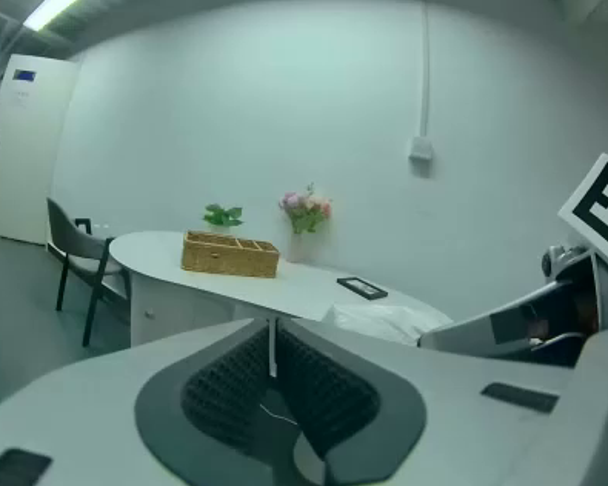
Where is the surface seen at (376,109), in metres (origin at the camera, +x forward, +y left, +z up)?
(0.957, -0.349, 0.601)

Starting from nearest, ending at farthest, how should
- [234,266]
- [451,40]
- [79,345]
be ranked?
[234,266]
[451,40]
[79,345]

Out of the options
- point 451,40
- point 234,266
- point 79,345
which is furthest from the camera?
point 79,345

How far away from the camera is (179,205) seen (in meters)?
1.259

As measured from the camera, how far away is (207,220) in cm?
92.8

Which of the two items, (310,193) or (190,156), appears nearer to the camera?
(310,193)

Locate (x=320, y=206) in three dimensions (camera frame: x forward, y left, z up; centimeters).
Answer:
(94.6, -7.1, 14.6)

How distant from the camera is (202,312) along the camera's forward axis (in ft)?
2.039

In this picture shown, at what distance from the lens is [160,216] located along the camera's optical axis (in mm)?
1306

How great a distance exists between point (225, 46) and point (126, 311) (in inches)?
81.08

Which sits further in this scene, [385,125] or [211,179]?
[211,179]

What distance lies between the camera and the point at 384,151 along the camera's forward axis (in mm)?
977

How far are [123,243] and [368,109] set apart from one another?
117.7 centimetres

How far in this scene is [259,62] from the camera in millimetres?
1043

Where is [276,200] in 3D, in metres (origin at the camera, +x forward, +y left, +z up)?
(1.111, 0.133, 0.205)

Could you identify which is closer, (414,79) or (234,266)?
(234,266)

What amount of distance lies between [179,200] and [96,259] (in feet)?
1.921

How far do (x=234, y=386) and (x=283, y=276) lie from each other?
75.7 cm

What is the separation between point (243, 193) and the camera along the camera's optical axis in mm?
1149

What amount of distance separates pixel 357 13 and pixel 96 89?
238.9 centimetres

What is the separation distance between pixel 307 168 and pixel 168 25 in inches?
67.24

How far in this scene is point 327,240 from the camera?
3.528 feet

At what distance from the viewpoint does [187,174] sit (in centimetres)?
122.4
